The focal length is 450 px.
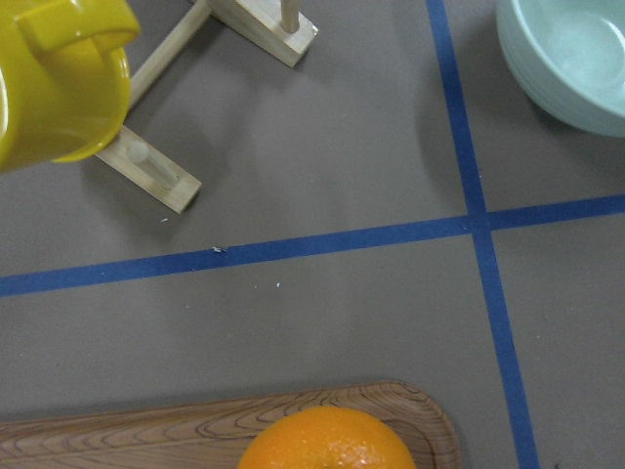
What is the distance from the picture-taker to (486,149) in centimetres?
24.1

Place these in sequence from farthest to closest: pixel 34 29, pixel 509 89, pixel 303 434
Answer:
pixel 509 89, pixel 303 434, pixel 34 29

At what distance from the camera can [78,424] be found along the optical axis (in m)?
0.203

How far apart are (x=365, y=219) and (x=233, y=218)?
0.068m

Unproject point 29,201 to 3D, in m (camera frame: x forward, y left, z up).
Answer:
(0.231, 0.144, 0.018)

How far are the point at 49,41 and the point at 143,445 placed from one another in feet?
0.536

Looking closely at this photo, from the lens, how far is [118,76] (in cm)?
18.4

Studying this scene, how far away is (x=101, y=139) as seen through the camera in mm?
193

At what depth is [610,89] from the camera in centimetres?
24.5

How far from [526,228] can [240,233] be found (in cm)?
14.7

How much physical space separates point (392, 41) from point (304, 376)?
0.606 feet

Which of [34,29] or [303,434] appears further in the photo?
[303,434]

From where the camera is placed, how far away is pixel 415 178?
23.7 centimetres

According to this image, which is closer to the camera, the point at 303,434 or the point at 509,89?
the point at 303,434

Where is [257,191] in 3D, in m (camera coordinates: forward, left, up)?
(0.234, 0.029, 0.023)

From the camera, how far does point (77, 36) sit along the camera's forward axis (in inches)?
5.66

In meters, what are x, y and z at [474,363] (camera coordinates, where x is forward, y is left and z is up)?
(0.223, -0.079, -0.063)

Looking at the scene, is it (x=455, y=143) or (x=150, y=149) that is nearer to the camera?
(x=150, y=149)

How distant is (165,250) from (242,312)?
1.97 inches

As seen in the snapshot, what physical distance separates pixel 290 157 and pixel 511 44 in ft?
0.385

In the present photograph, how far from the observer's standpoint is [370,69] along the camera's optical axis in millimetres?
247

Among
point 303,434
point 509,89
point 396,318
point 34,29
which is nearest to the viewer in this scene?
point 34,29

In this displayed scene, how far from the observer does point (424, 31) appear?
0.826 ft
